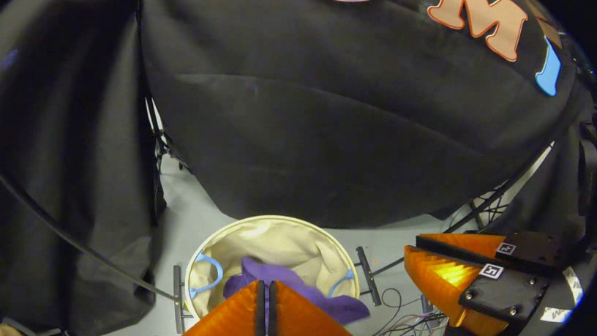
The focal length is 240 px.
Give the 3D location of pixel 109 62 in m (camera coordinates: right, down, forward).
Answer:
(-0.456, -0.319, 0.385)

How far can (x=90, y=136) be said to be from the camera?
16.19 inches

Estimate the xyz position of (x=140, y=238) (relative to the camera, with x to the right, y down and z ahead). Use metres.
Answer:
(-0.553, 0.276, 0.652)

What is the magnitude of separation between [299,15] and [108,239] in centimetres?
88.6

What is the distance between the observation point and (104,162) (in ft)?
1.56

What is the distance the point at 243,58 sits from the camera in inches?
19.40

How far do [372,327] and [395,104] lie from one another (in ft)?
3.21

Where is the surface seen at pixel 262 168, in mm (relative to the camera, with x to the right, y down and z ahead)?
(-113, 0, 725)

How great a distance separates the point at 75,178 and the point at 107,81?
298 mm

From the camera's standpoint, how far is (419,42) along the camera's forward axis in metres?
0.42

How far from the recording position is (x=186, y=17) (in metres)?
0.40

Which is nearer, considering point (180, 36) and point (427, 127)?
point (180, 36)

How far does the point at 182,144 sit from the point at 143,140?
5.13 inches

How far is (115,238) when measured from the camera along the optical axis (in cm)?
55.4

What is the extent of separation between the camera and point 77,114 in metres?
0.35

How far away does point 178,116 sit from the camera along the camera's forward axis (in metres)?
0.60

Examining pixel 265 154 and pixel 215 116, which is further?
pixel 265 154

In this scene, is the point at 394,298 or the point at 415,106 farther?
the point at 394,298

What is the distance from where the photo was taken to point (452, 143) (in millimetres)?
610

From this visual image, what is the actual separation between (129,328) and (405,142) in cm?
123.9

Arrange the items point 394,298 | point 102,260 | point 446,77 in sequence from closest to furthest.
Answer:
1. point 102,260
2. point 446,77
3. point 394,298

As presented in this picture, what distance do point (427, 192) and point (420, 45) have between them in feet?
1.89

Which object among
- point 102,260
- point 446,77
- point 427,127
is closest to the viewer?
point 102,260
